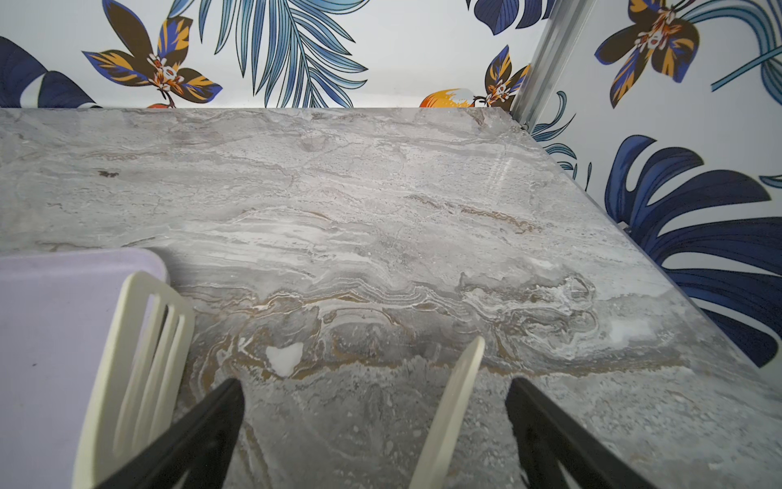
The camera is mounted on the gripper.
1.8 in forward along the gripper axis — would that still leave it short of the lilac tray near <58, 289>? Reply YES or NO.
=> YES
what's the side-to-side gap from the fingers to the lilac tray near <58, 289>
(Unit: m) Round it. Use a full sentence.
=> In the left-right direction, the lilac tray near <58, 289> is displaced from the claw by 0.21 m to the left.
